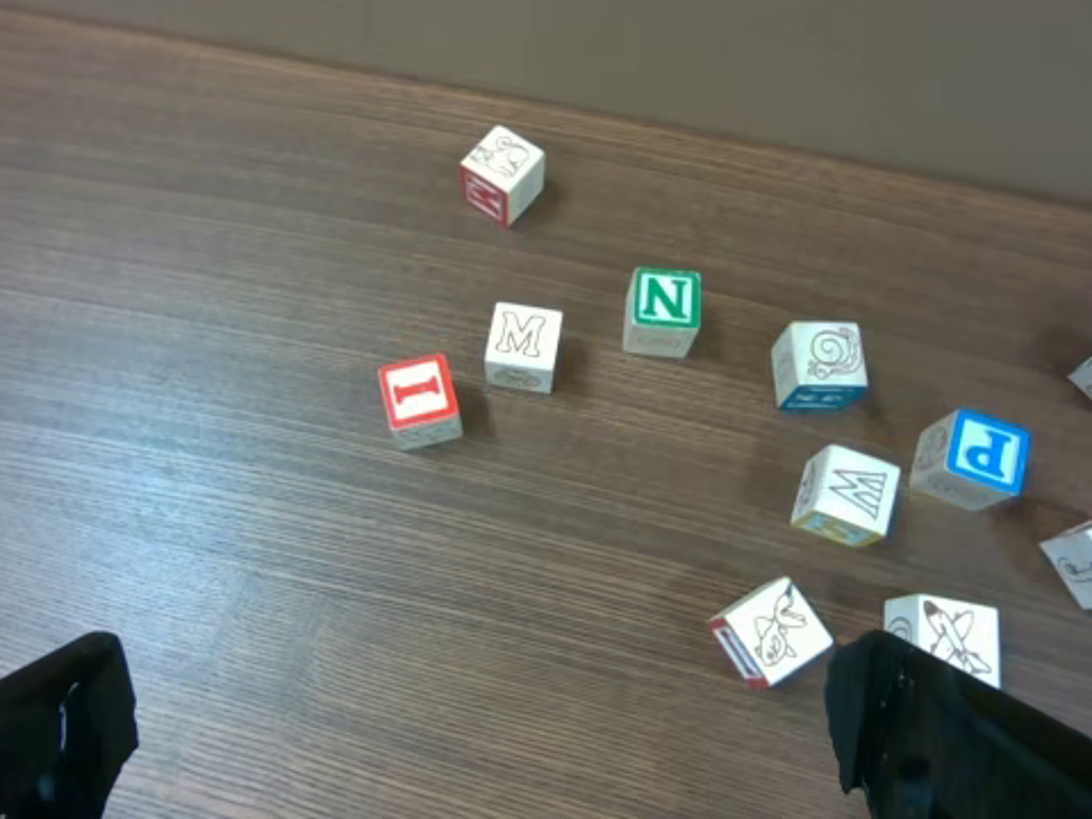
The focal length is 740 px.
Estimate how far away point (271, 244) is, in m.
0.384
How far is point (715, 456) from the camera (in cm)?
33.5
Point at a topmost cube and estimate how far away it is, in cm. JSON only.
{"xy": [503, 167], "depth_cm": 36.0}
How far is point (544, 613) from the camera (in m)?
0.313
